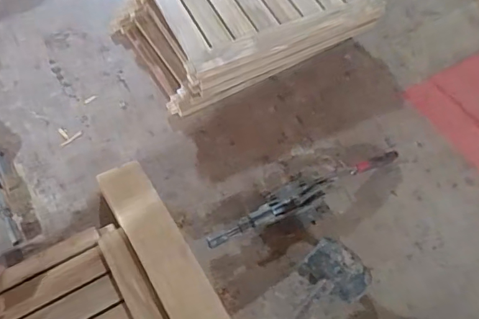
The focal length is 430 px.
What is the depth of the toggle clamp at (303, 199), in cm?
76.7
